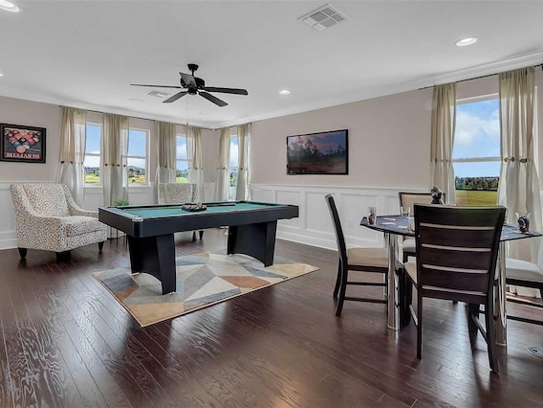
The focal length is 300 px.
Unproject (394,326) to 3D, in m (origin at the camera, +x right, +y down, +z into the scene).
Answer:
(0.98, 0.97, 2.40)

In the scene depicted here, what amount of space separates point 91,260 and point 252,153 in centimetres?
384

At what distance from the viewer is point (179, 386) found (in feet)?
5.45

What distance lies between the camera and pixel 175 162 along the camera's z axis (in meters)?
6.74

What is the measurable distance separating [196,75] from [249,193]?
10.5ft

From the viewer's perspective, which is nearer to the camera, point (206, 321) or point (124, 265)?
point (206, 321)

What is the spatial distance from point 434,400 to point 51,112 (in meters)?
6.48

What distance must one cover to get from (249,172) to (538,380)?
566 centimetres

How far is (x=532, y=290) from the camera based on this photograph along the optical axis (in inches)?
132

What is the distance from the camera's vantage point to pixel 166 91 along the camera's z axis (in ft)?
15.4

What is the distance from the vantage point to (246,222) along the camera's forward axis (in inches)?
135

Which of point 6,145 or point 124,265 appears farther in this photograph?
point 6,145

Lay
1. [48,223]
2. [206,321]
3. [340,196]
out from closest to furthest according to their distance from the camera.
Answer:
[206,321], [48,223], [340,196]

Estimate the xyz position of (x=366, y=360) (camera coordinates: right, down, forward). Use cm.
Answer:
(62, 102, 196)

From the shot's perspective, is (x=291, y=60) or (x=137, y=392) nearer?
(x=137, y=392)

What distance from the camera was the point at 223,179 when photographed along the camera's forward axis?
23.5ft

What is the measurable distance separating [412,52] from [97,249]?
5216mm

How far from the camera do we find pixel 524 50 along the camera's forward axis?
319 cm

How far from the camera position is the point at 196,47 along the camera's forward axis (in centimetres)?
313

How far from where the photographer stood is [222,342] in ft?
7.03

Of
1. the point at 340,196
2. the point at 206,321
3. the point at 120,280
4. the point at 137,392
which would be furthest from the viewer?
the point at 340,196

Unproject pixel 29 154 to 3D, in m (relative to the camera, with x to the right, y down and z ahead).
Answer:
(-4.12, -0.84, 4.93)

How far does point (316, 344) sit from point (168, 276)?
1.61 meters
